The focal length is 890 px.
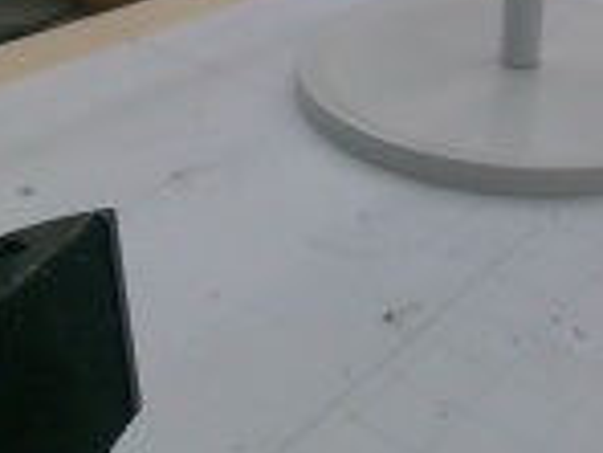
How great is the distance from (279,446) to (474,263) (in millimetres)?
100

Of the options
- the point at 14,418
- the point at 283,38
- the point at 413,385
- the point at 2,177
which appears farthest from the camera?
the point at 283,38

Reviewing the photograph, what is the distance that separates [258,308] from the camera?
0.28 metres

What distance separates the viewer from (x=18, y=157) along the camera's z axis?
1.221 ft

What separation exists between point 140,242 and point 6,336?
243 millimetres

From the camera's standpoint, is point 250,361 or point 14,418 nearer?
point 14,418

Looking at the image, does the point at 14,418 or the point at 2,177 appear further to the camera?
the point at 2,177

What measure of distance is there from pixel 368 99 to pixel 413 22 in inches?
3.74

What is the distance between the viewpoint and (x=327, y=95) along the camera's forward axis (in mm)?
384

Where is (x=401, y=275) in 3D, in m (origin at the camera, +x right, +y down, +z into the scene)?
(0.034, 0.016, 0.293)

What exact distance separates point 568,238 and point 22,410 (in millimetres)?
257

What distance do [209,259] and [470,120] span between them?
0.13 meters

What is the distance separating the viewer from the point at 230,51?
18.22 inches

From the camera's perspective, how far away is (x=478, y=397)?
0.799 ft

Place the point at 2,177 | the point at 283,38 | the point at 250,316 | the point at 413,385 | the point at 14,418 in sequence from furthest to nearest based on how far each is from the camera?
the point at 283,38
the point at 2,177
the point at 250,316
the point at 413,385
the point at 14,418

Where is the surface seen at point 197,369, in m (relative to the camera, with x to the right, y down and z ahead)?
(-0.028, 0.040, 0.261)

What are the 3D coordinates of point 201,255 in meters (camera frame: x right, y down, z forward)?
(-0.032, 0.009, 0.310)

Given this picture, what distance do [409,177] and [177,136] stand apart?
102 millimetres

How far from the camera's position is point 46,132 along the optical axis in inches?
15.36

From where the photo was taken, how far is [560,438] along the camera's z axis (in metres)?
0.23

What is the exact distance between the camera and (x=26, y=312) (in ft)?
0.26

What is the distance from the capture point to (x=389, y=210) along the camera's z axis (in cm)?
32.8

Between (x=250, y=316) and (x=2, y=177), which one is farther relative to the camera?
(x=2, y=177)
